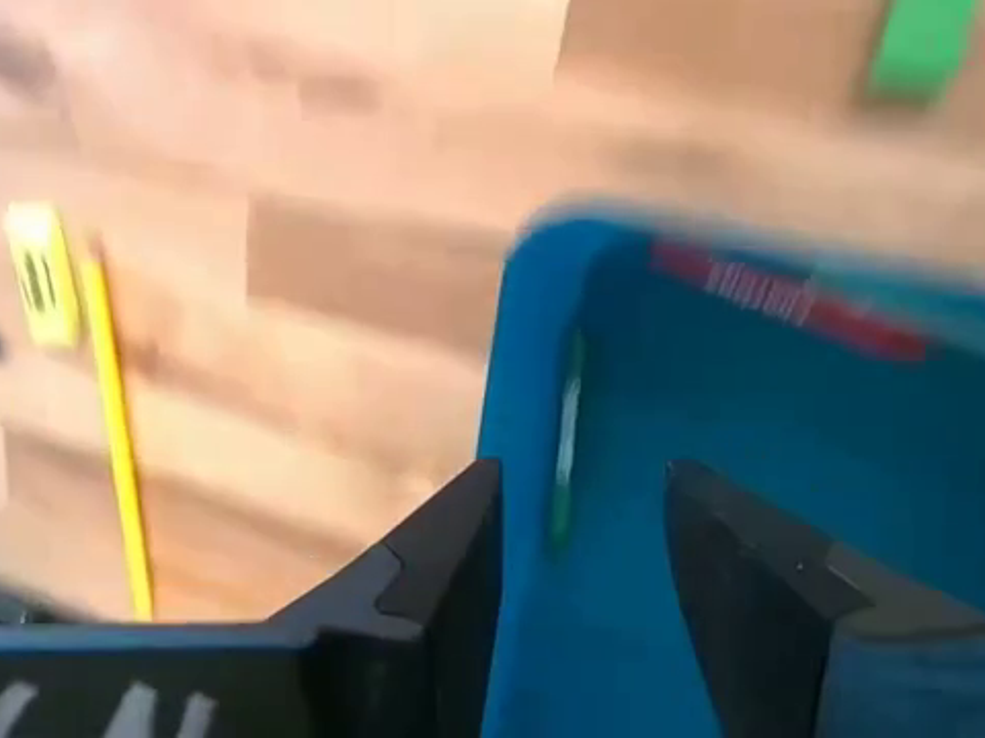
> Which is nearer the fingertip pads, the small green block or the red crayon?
The red crayon
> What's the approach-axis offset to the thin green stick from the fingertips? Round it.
Around 12 cm
